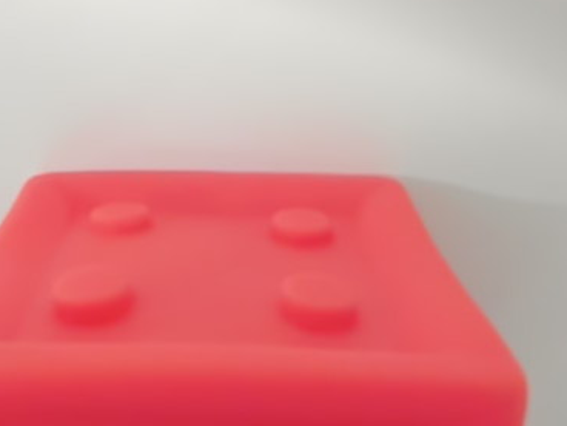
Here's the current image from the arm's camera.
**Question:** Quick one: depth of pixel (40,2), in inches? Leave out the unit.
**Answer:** 4.1

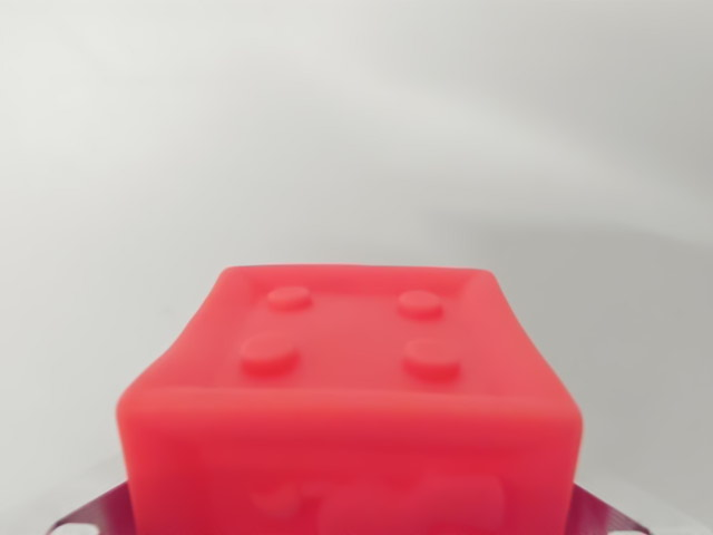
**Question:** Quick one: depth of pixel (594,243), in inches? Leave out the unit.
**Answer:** 7.8

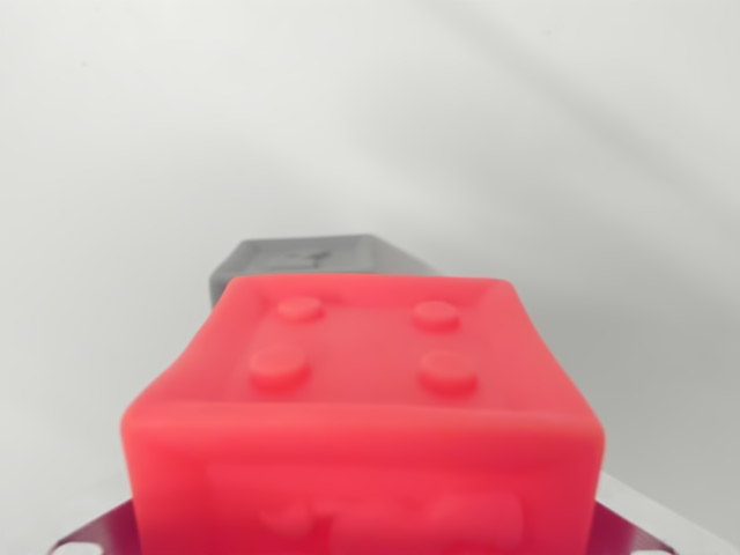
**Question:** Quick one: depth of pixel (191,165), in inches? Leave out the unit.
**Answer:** 9.2

